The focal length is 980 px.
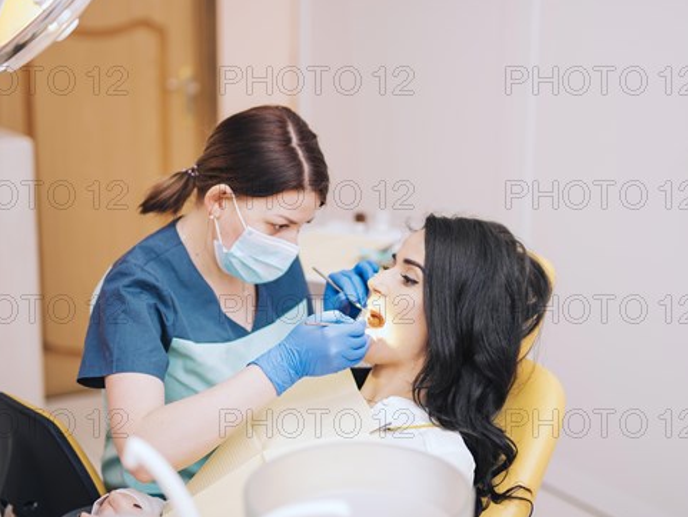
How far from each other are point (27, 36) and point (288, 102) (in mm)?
2520

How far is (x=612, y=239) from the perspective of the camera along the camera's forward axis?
2590mm

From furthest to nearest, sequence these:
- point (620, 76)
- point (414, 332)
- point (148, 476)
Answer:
point (620, 76) > point (414, 332) > point (148, 476)

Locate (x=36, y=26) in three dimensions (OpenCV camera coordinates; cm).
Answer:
(-38, -29, 123)

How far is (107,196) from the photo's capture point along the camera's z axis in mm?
3479

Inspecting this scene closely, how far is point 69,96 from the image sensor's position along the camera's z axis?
3350 mm

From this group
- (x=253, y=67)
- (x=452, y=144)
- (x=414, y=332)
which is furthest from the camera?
(x=253, y=67)

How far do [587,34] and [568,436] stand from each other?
112 centimetres

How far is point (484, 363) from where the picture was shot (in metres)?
1.64

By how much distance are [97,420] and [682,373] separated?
1866 millimetres

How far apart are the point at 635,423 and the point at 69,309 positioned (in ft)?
6.49

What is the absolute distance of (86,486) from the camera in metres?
1.59

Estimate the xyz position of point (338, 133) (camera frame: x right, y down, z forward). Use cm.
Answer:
(-2, -45, 357)

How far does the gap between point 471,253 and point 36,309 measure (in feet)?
5.35

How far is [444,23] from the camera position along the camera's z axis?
3.05 meters

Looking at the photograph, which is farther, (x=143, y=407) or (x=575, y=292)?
(x=575, y=292)

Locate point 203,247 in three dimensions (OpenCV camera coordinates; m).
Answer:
(-0.25, -0.02, 1.79)

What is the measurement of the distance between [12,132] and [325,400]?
2020 mm

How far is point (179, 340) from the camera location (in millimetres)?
1669

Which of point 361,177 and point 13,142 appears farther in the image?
point 361,177

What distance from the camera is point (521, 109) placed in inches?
109

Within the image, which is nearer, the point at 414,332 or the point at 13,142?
the point at 414,332

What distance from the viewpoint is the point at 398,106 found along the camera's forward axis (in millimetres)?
3266
